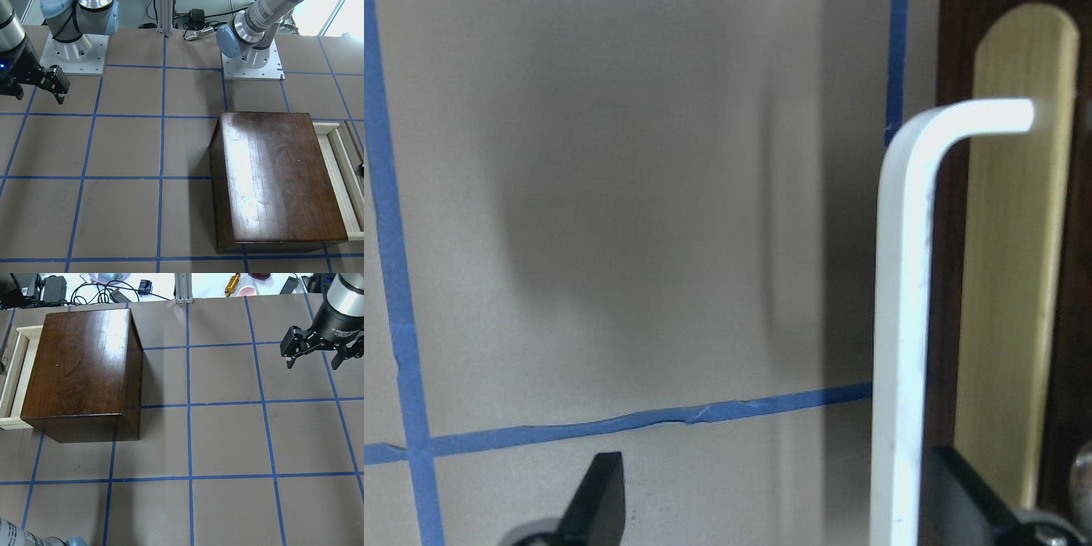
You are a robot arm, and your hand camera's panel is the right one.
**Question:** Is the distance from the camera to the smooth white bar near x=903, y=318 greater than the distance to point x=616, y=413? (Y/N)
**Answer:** N

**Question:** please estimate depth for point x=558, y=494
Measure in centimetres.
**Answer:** Roughly 26.8 cm

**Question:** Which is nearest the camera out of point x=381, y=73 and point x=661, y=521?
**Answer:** Point x=381, y=73

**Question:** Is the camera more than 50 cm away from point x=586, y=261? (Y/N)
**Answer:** N

